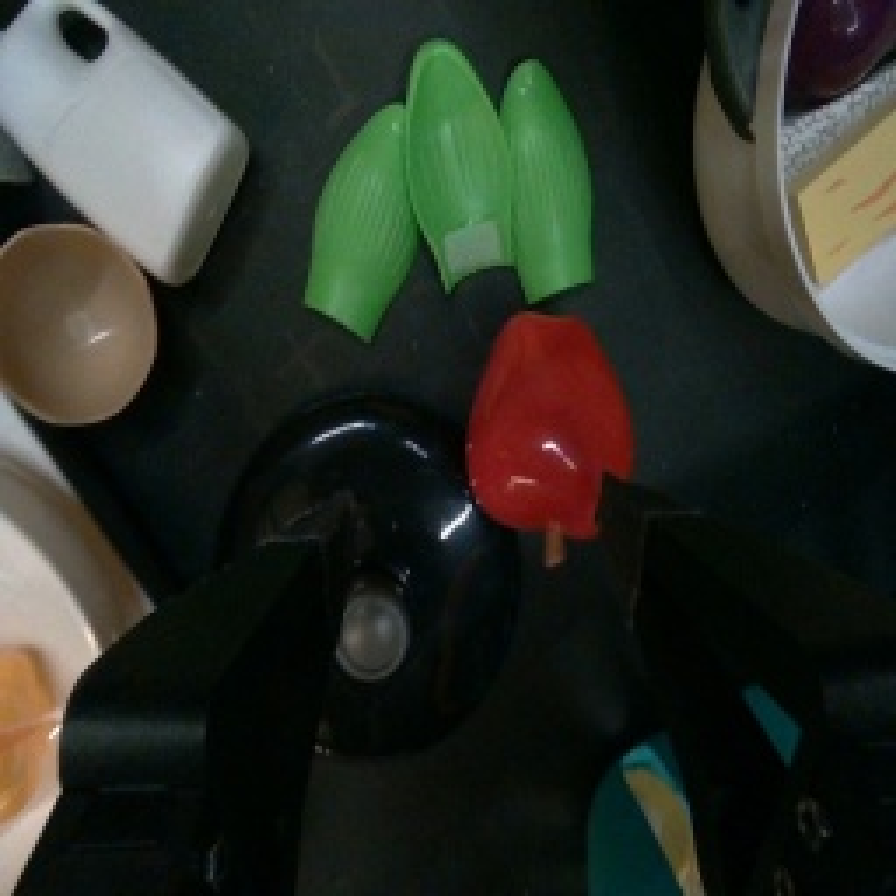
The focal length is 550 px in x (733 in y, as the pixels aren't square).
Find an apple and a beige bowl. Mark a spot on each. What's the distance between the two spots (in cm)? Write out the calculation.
Apple: at (551, 414), depth: about 15.4 cm
Beige bowl: at (71, 316), depth: about 16.6 cm
Gap across the image: about 14.6 cm
Depth gap = 16.6 - 15.4 = 1.2 cm
Total distance = sqrt(gap across the image^2 + depth gap^2) = sqrt(14.6^2 + 1.2^2) = 14.6 cm
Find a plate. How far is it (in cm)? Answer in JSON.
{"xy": [873, 306], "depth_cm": 17.1}
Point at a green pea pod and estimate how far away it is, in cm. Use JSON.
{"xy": [456, 194], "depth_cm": 17.0}
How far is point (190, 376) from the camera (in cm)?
18.3
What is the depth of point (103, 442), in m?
0.184
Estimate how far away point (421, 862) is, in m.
0.236
